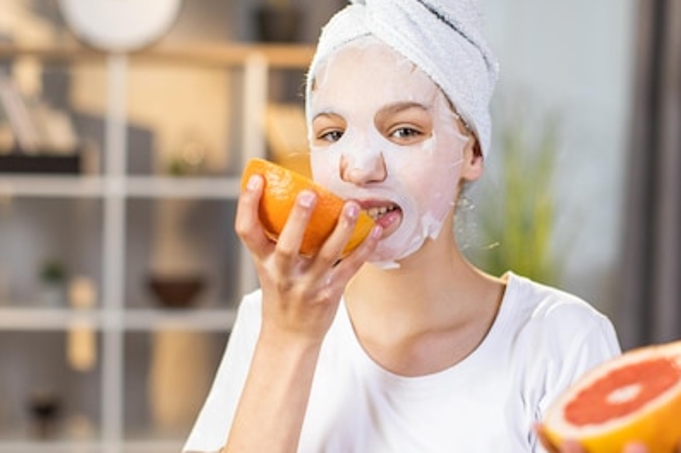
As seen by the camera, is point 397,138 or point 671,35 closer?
point 397,138

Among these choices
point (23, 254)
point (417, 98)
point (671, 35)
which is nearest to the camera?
point (417, 98)

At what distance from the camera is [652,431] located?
1.02m

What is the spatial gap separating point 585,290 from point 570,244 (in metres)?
0.18

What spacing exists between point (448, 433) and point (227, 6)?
409 cm

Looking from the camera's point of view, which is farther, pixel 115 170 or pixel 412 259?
pixel 115 170

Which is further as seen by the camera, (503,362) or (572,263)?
(572,263)

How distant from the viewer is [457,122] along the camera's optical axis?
62.1 inches

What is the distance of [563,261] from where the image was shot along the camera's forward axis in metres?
4.85

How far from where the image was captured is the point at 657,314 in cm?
443

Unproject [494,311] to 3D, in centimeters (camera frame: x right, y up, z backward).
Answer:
(17, -9, -162)

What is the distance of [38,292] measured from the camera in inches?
204

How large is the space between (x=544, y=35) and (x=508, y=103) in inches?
10.9

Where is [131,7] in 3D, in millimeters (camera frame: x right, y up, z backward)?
(-633, 662, -4602)

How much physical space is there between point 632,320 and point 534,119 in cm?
79

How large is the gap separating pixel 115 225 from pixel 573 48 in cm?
159

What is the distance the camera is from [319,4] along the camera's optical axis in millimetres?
5313

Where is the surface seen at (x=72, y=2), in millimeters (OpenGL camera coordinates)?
(-804, 673, -4581)

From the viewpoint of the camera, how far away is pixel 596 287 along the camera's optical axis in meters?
4.96

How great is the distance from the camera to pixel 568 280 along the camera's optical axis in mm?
4934

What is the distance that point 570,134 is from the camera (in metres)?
4.88

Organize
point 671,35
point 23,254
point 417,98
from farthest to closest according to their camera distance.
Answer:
point 23,254 > point 671,35 > point 417,98

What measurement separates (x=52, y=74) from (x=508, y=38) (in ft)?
5.18
